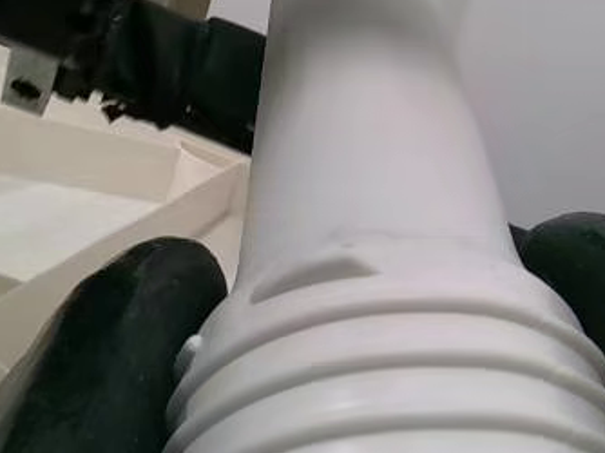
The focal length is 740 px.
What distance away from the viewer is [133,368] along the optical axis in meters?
0.068

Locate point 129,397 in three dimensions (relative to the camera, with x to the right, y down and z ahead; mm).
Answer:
(-15, 15, 65)

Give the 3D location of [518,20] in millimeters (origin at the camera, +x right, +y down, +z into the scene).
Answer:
(170, -162, 559)

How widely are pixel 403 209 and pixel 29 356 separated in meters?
0.039

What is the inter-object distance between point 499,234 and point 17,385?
51 mm

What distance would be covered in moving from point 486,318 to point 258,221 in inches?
1.33

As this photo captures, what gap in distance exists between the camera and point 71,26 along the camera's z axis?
8.9 centimetres

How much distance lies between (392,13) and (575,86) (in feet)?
1.594

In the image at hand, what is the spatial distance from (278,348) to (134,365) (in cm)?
1.5

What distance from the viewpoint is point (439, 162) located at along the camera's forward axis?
0.279ft

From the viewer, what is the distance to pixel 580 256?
79mm

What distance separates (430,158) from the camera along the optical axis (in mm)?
85

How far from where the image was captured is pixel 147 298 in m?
0.075

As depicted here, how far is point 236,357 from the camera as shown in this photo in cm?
6.4

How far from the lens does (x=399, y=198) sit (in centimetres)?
7.8

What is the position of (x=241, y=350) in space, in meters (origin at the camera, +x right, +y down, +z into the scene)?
(-0.005, 0.011, 0.064)

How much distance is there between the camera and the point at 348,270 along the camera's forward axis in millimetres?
66
